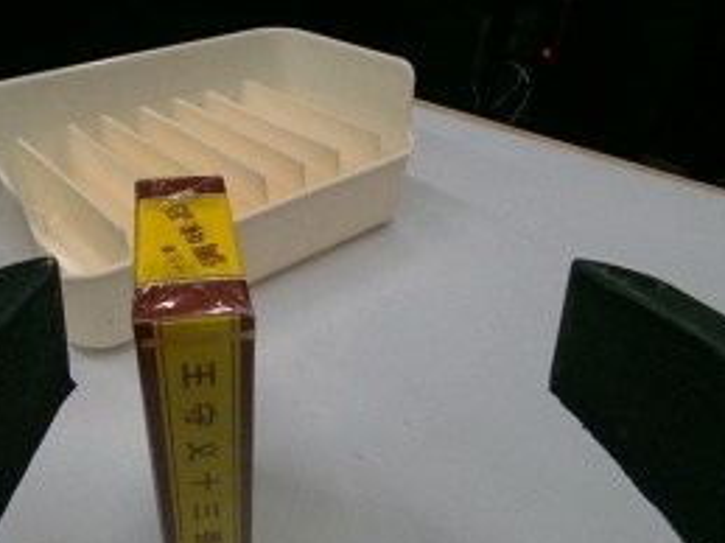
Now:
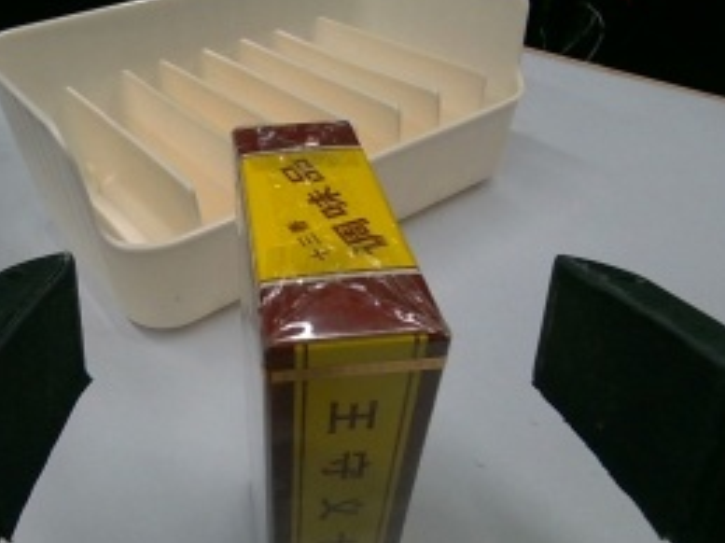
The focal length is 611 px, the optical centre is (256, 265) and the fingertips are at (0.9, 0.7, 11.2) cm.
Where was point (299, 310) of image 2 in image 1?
[158, 300]
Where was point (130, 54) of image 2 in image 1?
[76, 110]
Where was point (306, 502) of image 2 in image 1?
[176, 446]
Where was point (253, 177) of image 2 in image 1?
[144, 216]
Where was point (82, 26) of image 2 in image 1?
[34, 86]
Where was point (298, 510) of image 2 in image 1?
[171, 453]
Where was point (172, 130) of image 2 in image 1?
[109, 177]
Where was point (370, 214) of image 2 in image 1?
[220, 240]
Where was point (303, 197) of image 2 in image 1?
[176, 229]
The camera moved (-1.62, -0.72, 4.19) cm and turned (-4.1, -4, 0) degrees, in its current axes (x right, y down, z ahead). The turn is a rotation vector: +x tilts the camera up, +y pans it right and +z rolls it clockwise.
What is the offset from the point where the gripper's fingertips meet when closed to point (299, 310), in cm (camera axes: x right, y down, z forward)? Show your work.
Match in image 1: (158, 300)
Lens distortion: small
With the camera's turn undone = (158, 300) rotated by (4.1, 4, 0) degrees = (201, 256)
Disparity in x = 201 - 299 = -98 px
Pixels from centre = 201 - 256 = -55 px
Depth = (focal length * move right - pixels from centre * move ahead) / disparity = (611 * (-1.62) - (-55) * 4.19) / (-98) = (-989.82 - (-230.45)) / (-98) = -759.37 / (-98) = 7.7 cm
Right of the camera = (x - centre x) * depth / focal length = (299 - 256) * 7.7 / 611 = 0.5 cm
Down from the camera = (y - centre y) * depth / focal length = (310 - 265) * 7.7 / 611 = 0.6 cm
Offset = (right, down, depth) - fingertips = (0.5, 0.6, 7.7) - (0.9, 0.7, 11.2) = (-0.4, -0.1, -3.5) cm
If I closed now, would that point be between the fingertips? maybe
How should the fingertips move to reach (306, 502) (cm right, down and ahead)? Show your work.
Match in image 1: (176, 446)
Lens distortion: small
With the camera's turn undone = (176, 446) rotated by (4.1, 4, 0) degrees = (220, 398)
Disparity in y = 398 - 502 = -104 px
Pixels from centre = 398 - 265 = 133 px
Depth = (focal length * move down - pixels from centre * move ahead) / disparity = (611 * (-0.72) - 133 * 4.19) / (-104) = (-439.92 - 557.27) / (-104) = -997.19 / (-104) = 9.6 cm
Right of the camera = (x - centre x) * depth / focal length = (306 - 256) * 9.6 / 611 = 0.8 cm
Down from the camera = (y - centre y) * depth / focal length = (502 - 265) * 9.6 / 611 = 3.7 cm
Offset = (right, down, depth) - fingertips = (0.8, 3.7, 9.6) - (0.9, 0.7, 11.2) = (-0.1, 3.0, -1.6) cm
If I closed now, would that point be between the fingertips? no
